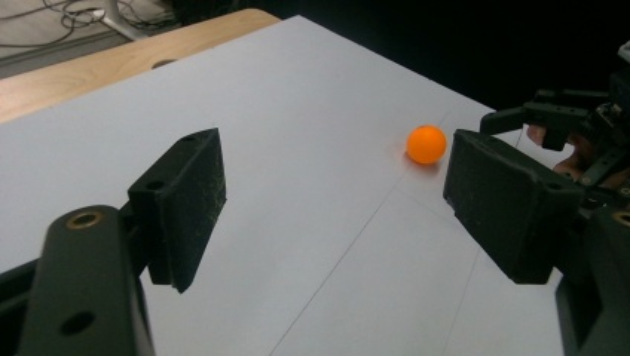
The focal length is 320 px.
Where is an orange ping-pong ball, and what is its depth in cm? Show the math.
Position in the image: (427, 138)
Endpoints: (427, 125), (427, 163)
Size in pixels = 163 - 125 = 38 px
True size ~ 4.0 cm
Distance from the camera = focal length * true size / size in pixels = 320 * 4.0 / 38 = 33.7 cm
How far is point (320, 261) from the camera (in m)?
0.25
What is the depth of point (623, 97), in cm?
26.2
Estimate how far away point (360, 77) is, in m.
0.46
